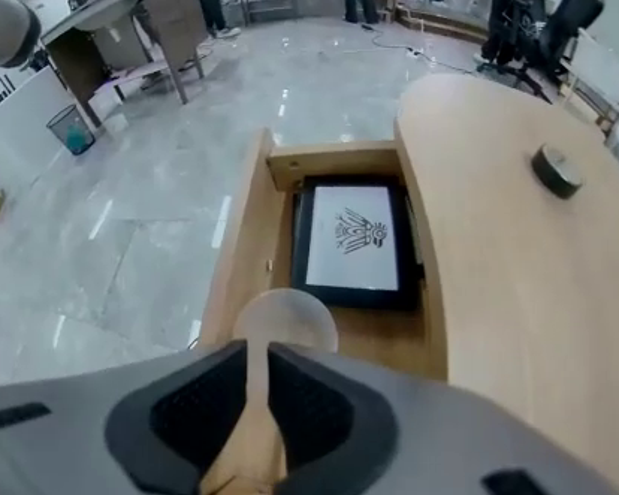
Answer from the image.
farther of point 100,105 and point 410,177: Point 100,105.
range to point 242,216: 183 mm.
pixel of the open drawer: 244,226
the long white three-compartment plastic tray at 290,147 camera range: No long white three-compartment plastic tray in view.
